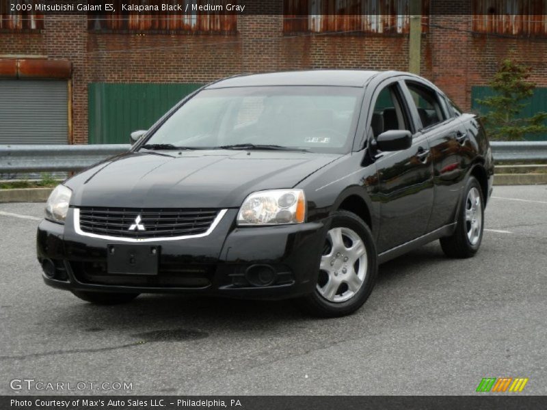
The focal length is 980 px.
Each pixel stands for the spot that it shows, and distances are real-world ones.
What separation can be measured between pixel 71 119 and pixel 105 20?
9.29 feet

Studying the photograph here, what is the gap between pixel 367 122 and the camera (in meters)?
6.57

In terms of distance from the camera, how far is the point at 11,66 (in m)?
25.7

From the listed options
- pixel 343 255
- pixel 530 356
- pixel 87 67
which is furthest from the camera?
pixel 87 67

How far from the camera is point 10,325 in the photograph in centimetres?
585

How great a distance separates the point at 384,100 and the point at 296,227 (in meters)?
1.91

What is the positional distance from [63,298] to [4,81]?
20444mm

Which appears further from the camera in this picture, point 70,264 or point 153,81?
point 153,81

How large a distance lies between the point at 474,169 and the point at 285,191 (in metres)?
3.32

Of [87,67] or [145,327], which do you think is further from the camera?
[87,67]

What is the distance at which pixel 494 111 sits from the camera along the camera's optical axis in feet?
84.9

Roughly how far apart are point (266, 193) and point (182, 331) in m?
0.93

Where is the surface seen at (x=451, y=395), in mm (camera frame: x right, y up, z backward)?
(791, -845, -4332)

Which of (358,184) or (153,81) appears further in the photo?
(153,81)

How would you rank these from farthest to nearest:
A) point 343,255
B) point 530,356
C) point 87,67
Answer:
point 87,67, point 343,255, point 530,356

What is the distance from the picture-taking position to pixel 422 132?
7.35 metres

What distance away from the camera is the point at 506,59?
2592 cm

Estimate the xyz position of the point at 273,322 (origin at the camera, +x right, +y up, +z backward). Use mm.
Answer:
(-2, -703, -5820)

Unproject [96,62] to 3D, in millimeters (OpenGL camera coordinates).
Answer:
(-4775, 3836, -26266)

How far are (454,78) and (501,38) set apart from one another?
1.81 metres

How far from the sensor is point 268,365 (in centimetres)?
486

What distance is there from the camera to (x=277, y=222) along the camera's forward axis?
17.9 ft

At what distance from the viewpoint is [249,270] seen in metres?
5.40
